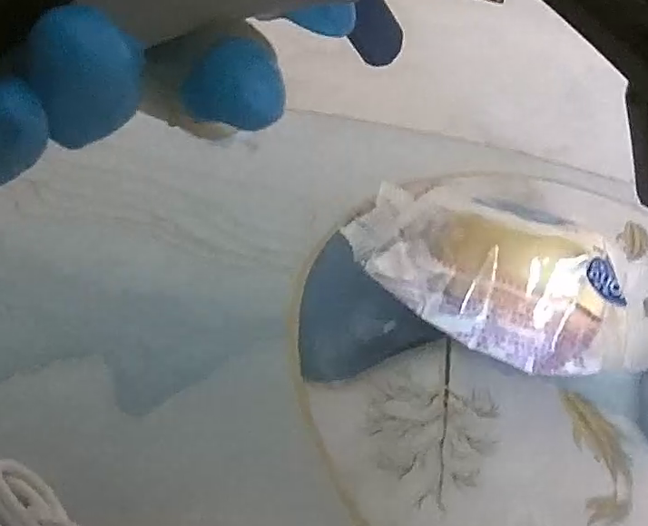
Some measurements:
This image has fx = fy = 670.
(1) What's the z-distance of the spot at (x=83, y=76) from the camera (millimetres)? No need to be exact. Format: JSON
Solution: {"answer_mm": 85}
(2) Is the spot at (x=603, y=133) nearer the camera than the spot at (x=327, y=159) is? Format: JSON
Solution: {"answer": false}
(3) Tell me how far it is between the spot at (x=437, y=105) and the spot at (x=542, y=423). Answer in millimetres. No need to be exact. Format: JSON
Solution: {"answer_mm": 204}
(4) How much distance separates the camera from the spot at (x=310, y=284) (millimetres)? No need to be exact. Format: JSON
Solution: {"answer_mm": 225}
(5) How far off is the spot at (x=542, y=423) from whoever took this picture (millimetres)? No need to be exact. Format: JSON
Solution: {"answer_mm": 194}
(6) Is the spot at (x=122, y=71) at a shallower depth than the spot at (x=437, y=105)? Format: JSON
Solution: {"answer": true}
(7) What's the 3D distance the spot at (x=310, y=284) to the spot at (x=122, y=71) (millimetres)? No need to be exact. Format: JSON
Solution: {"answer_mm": 143}
